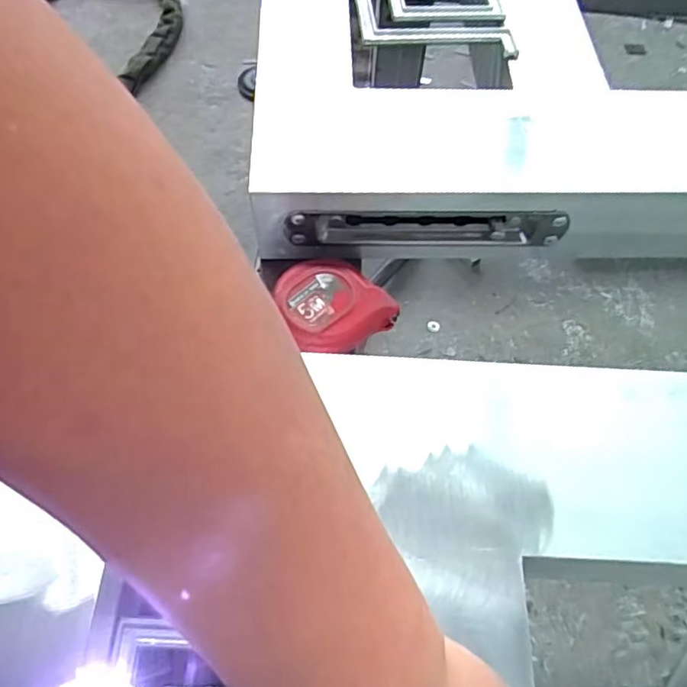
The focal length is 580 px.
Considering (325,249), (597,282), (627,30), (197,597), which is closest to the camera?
(197,597)

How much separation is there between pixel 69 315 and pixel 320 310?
0.851 feet

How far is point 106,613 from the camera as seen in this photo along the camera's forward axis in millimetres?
281

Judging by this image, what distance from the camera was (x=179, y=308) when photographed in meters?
0.127

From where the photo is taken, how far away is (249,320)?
5.56 inches

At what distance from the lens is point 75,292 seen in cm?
11.7

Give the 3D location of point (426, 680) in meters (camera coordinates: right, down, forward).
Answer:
(0.024, 0.098, 0.170)

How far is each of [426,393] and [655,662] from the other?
61.3 cm

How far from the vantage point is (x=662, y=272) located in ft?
3.174

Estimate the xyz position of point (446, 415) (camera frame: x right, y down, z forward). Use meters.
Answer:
(0.057, 0.040, 0.323)

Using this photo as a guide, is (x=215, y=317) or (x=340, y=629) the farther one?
(x=340, y=629)

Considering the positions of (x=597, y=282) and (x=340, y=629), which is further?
(x=597, y=282)

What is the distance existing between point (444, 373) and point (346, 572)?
17.6cm

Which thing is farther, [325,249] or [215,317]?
[325,249]

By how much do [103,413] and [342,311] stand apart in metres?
0.256

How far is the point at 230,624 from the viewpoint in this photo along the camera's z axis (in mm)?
147

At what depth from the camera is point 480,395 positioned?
0.320 m

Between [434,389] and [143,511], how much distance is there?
0.210 m

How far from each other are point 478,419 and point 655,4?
87.2 centimetres

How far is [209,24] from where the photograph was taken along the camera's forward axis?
1285 millimetres

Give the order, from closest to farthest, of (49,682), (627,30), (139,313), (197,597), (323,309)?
(139,313) → (197,597) → (49,682) → (323,309) → (627,30)

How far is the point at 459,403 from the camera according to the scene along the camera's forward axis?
322 millimetres

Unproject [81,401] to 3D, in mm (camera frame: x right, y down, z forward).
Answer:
(-55, 12, 121)
